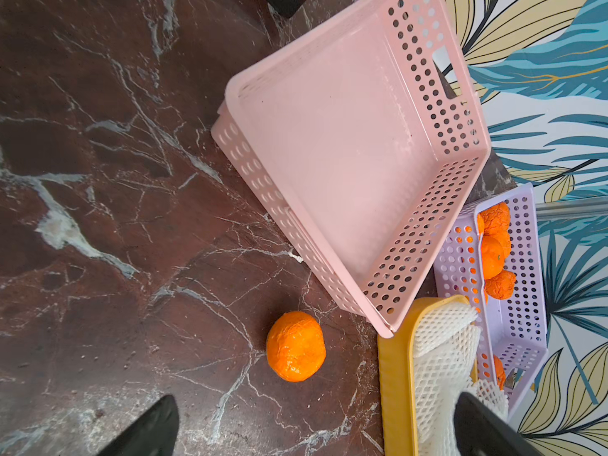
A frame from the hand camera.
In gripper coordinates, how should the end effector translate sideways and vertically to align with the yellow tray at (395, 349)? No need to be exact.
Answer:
101 millimeters right, 179 millimeters down
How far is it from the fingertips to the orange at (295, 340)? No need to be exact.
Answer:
About 174 millimeters
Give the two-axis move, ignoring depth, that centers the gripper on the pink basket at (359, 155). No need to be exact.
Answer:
59 millimeters right, 22 millimeters up
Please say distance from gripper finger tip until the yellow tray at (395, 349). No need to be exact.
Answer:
About 286 millimeters
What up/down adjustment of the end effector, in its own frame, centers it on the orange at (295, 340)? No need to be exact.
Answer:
106 millimeters down
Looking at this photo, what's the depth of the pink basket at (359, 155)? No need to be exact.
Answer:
About 372 millimeters
